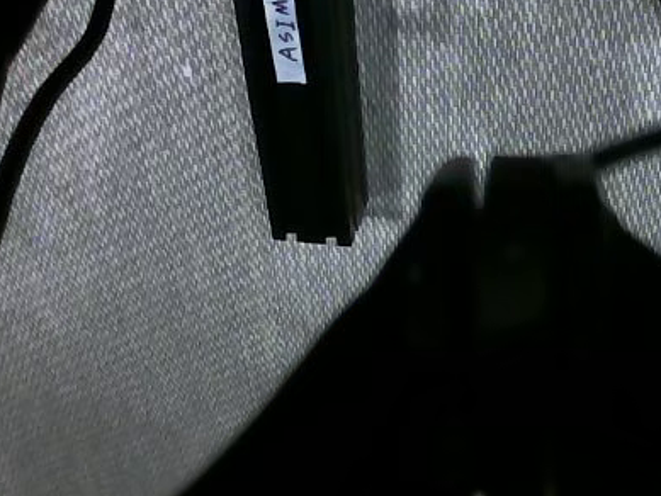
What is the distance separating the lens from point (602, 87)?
646 mm

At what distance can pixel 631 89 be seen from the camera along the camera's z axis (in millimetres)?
642

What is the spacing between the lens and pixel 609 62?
63.5 cm

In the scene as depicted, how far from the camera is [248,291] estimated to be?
82.5cm
